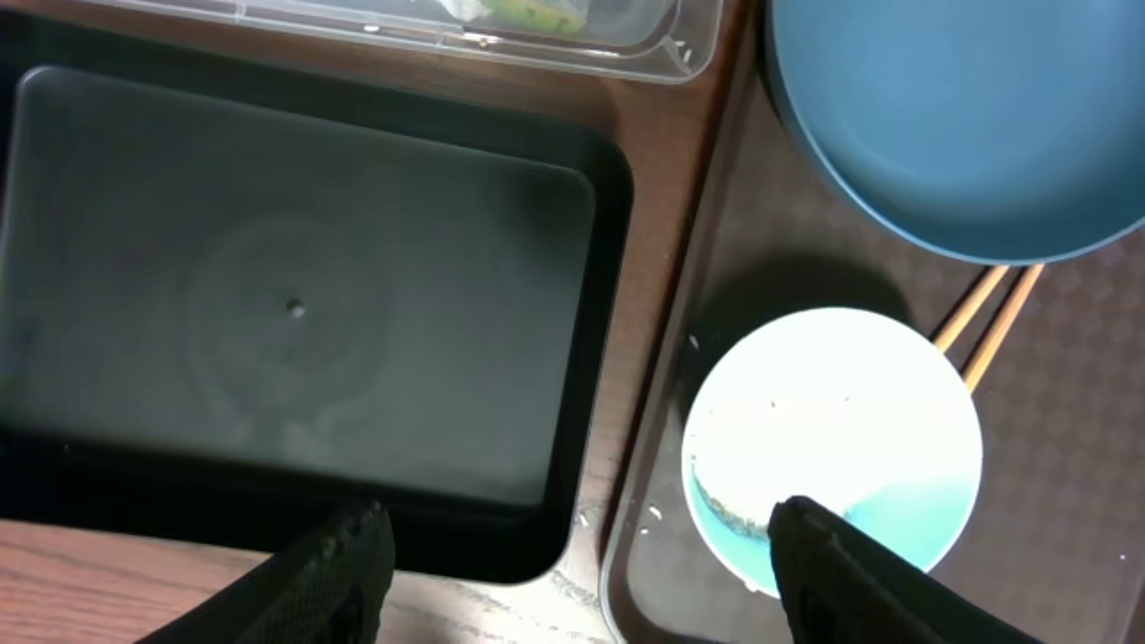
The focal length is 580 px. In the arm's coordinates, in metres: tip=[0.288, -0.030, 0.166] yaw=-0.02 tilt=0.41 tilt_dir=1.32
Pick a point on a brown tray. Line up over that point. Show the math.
Brown tray: pixel (789, 253)
Where the gripper would land: (536, 372)
Gap right in the picture ≈ 0.120 m
Gap up in the picture ≈ 0.057 m
Picture right, in the arm's axes = (cos(yaw), sin(yaw)) = (cos(-0.02), sin(-0.02)) = (1.000, -0.020)
Picture up, in the arm's axes = (-sin(yaw), cos(yaw)) = (0.020, 1.000)
Move = gap right · picture right + gap up · picture up = 0.120 · (1.000, -0.020) + 0.057 · (0.020, 1.000) = (0.121, 0.055) m
Goal = tip + move = (0.288, -0.030) + (0.121, 0.055) = (0.409, 0.025) m
Distance to move = √(0.121² + 0.055²) = 0.133 m
Lined up already (within 0.02 m)? 0.133 ≥ 0.02, so no
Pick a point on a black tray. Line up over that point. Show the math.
Black tray: pixel (312, 258)
Where the gripper would land: (536, 372)
Gap right in the picture ≈ -0.102 m
Gap up in the picture ≈ 0.052 m
Picture right, in the arm's axes = (cos(yaw), sin(yaw)) = (cos(-0.02), sin(-0.02)) = (1.000, -0.020)
Picture up, in the arm's axes = (-sin(yaw), cos(yaw)) = (0.020, 1.000)
Move = gap right · picture right + gap up · picture up = -0.102 · (1.000, -0.020) + 0.052 · (0.020, 1.000) = (-0.101, 0.054) m
Goal = tip + move = (0.288, -0.030) + (-0.101, 0.054) = (0.187, 0.024) m
Distance to move = √((-0.101)² + 0.054²) = 0.115 m
Lined up already (within 0.02 m)? 0.115 ≥ 0.02, so no
